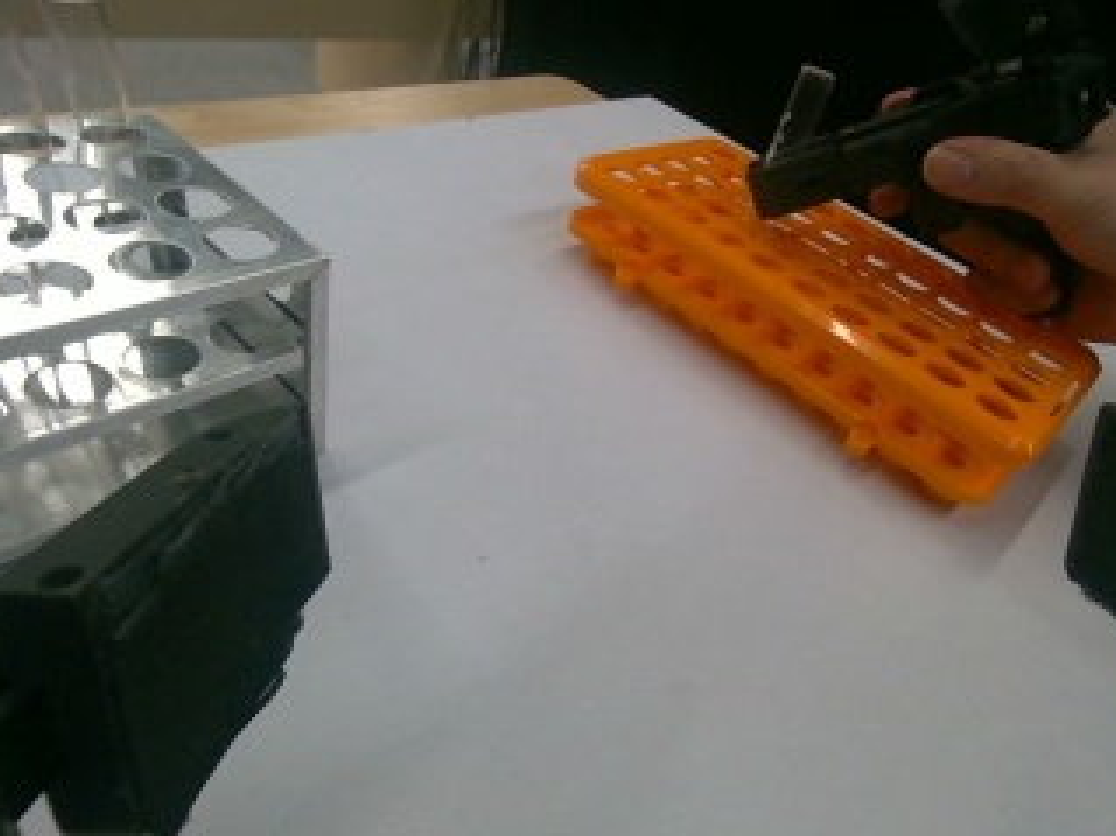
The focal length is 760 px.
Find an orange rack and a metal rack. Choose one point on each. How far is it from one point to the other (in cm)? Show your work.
Orange rack: pixel (855, 327), depth: about 31.2 cm
Metal rack: pixel (85, 295), depth: about 17.4 cm
Offset in the image plane: about 22.1 cm
Depth offset = 31.2 - 17.4 = 13.8 cm
Total distance = sqrt(offset in the image plane^2 + depth offset^2) = sqrt(22.1^2 + 13.8^2) = 26.1 cm
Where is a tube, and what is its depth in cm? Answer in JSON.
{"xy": [799, 110], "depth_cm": 33.2}
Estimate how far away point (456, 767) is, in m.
0.188
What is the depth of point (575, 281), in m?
0.380
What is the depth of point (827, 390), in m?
0.322
